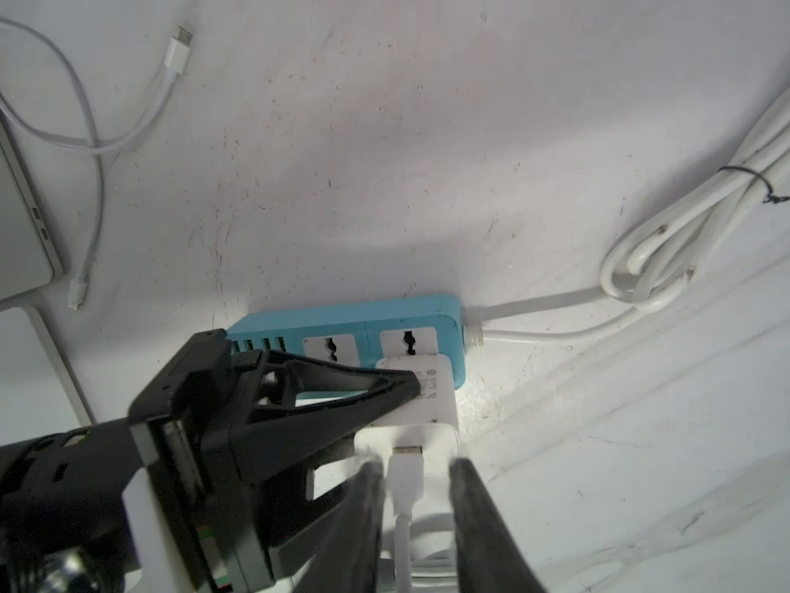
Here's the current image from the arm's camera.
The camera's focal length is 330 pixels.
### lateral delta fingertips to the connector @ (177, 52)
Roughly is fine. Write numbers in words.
left: fifteen centimetres

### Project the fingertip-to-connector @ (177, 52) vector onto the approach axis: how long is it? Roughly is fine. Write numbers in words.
nineteen centimetres

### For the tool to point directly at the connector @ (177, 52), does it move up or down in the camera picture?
up

